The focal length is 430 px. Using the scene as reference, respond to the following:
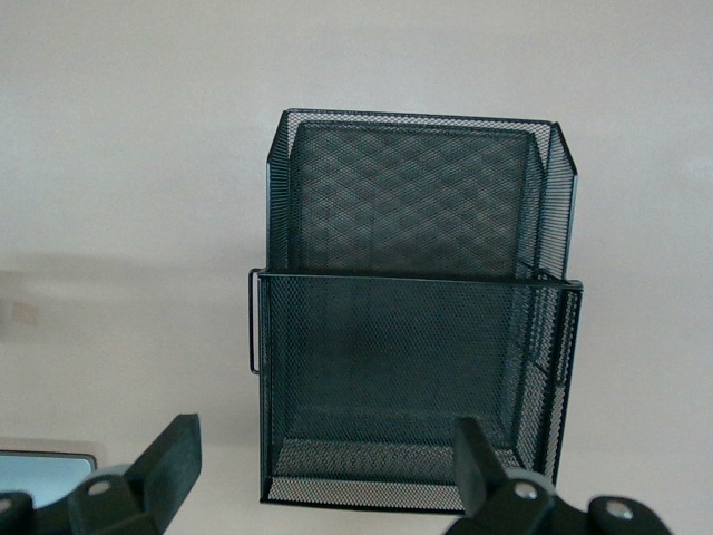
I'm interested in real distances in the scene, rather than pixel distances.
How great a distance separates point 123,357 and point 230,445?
0.539 feet

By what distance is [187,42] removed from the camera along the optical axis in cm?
44.1

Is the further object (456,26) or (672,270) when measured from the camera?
(672,270)

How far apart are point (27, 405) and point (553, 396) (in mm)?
588

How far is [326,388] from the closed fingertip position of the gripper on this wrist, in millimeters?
344

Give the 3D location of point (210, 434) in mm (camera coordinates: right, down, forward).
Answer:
(-180, 199, 518)

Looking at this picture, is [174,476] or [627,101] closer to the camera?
[174,476]

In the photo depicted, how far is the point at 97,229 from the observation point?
476 millimetres

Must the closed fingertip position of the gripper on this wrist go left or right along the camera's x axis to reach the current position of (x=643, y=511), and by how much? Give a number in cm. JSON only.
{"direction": "right", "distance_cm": 7.4}

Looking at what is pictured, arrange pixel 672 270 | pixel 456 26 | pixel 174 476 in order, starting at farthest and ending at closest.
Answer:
pixel 672 270, pixel 456 26, pixel 174 476

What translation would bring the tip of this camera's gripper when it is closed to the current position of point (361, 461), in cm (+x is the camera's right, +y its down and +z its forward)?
(1.3, 12.2, 24.1)

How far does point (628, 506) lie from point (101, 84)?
54.4 cm

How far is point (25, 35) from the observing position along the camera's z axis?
1.450 feet

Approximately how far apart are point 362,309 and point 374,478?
0.172 metres

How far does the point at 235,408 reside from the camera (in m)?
0.511

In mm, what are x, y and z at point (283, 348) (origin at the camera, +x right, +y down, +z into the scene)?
(-70, 73, 400)

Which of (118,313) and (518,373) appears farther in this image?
(118,313)

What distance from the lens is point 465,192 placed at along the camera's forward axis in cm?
45.9

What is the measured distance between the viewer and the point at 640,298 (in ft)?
1.567

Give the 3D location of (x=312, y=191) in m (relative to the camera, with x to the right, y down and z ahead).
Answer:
(-0.050, -0.083, 0.461)

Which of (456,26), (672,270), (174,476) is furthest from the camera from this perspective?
(672,270)

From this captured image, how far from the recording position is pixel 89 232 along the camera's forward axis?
1.564ft

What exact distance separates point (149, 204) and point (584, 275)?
485mm

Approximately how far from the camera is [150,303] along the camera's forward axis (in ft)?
1.607

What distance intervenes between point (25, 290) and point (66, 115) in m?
0.204

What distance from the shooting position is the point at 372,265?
47.5 cm

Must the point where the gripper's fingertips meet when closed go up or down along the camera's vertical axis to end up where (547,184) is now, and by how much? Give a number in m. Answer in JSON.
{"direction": "up", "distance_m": 0.136}
